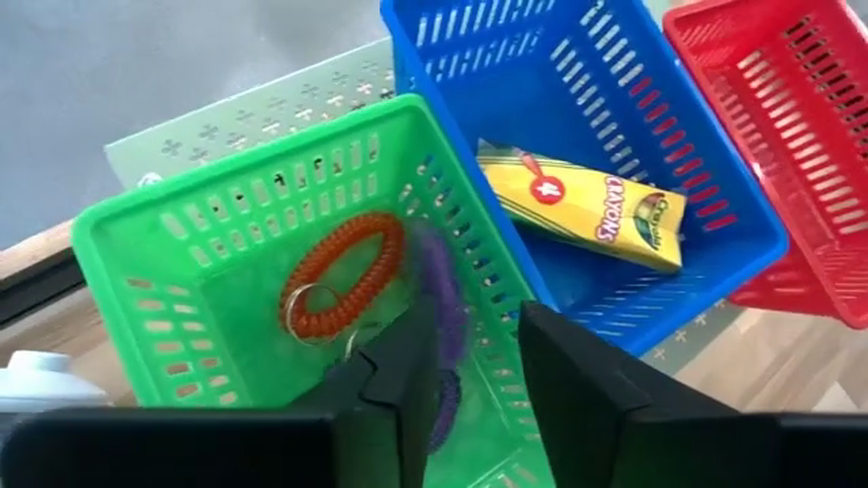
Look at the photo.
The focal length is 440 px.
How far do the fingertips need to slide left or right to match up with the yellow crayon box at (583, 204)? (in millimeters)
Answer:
It comes to 53 mm right.
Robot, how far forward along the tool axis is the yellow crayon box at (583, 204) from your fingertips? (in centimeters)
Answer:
Roughly 8.8 cm ahead of the tips.
